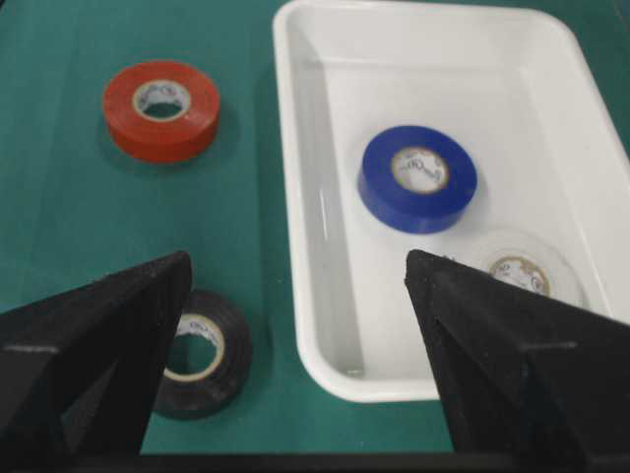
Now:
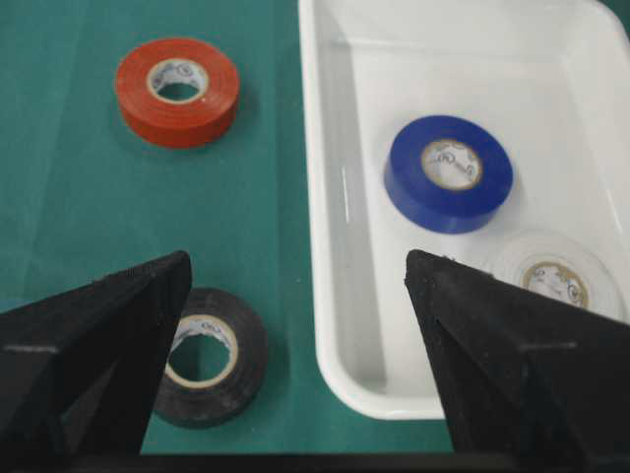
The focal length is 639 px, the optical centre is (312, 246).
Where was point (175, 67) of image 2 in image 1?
[159, 88]
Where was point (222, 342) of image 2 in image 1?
[210, 339]
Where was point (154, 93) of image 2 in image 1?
[139, 112]
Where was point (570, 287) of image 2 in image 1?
[533, 279]
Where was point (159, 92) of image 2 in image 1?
[145, 111]
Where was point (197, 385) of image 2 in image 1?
[187, 379]
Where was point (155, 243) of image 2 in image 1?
[144, 251]
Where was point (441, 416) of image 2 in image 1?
[414, 397]
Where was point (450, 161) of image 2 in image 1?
[419, 167]
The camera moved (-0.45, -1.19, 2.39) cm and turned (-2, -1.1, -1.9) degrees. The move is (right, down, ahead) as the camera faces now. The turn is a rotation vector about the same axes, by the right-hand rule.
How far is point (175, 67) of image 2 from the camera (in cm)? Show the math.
Match in image 1: (159, 88)
Lens distortion: small
With the camera's turn undone = (159, 88) rotated by (2, 1.1, 1.9) degrees = (176, 60)
Disparity in y = 60 − 67 = -7 px, too small to triangulate
Depth by eye ≈ 38.6 cm
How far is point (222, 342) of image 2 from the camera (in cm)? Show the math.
Match in image 1: (210, 339)
Lens distortion: small
With the camera's turn undone = (210, 339) rotated by (2, 1.1, 1.9) degrees = (220, 313)
Disparity in y = 313 − 342 = -29 px
Pixels from centre = 313 − 246 = 67 px
Depth = (focal length × move down − pixels from centre × move ahead) ÷ disparity = (639 × (-1.19) − 67 × 2.39) ÷ (-29) = (-760.41 − 160.13) ÷ (-29) = -920.54 ÷ (-29) = 31.7 cm
